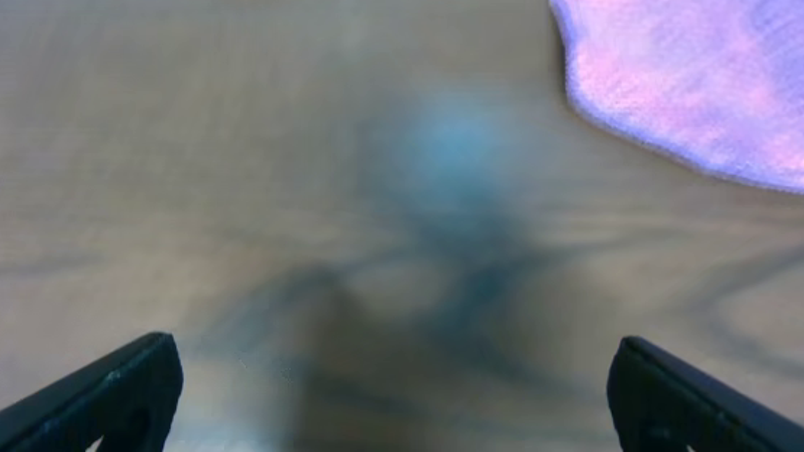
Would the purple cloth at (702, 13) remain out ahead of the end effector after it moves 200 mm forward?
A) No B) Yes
B)
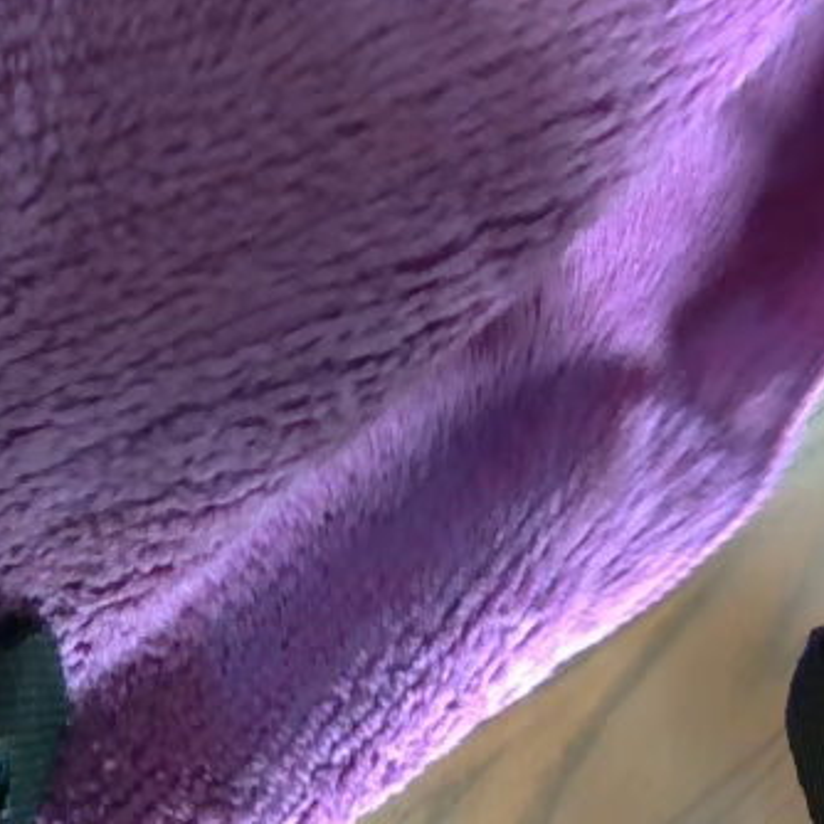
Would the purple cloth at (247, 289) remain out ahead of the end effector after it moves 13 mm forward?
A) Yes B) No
A)
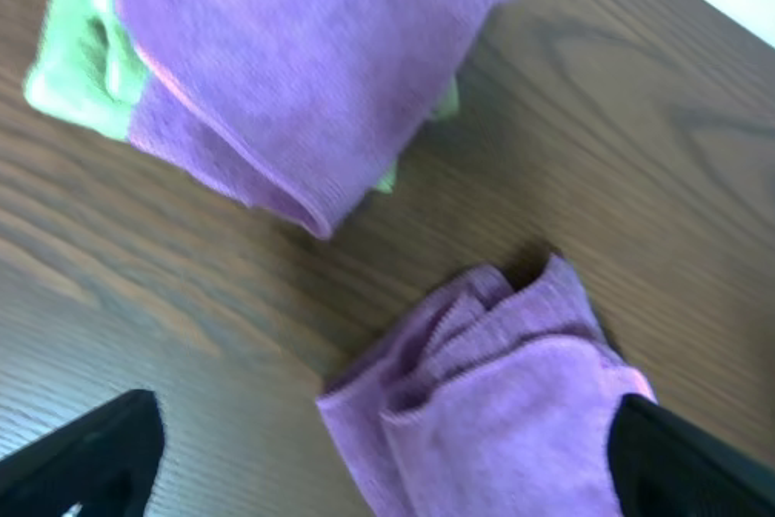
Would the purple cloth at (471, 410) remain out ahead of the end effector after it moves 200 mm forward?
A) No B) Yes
A)
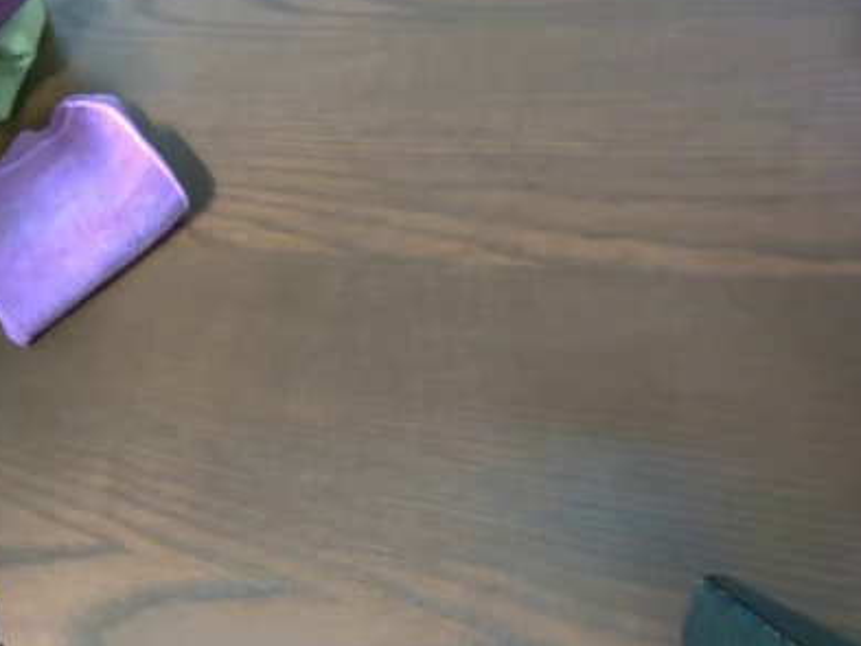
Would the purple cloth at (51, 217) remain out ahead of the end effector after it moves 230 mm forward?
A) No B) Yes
B)
